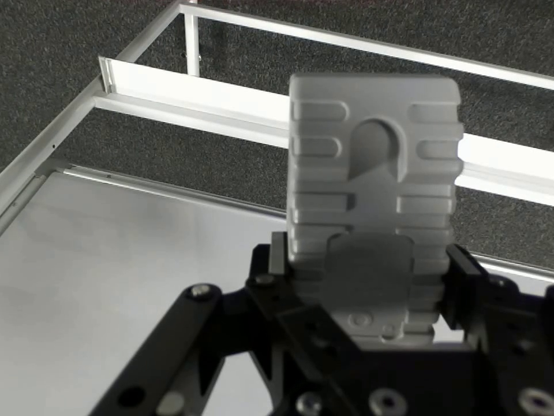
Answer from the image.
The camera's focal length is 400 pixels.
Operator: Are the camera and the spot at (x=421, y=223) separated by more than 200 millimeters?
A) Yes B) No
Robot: B
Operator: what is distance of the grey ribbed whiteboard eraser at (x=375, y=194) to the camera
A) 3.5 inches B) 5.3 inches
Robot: B
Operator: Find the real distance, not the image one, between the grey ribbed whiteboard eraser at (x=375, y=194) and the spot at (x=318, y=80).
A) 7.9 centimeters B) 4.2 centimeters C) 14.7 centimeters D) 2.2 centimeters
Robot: B
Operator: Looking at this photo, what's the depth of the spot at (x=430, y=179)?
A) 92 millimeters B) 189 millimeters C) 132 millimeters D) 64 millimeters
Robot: C
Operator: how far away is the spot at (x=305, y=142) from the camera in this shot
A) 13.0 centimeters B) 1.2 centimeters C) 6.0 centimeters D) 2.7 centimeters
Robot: A
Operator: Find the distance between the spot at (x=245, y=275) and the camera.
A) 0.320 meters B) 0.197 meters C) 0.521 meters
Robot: C
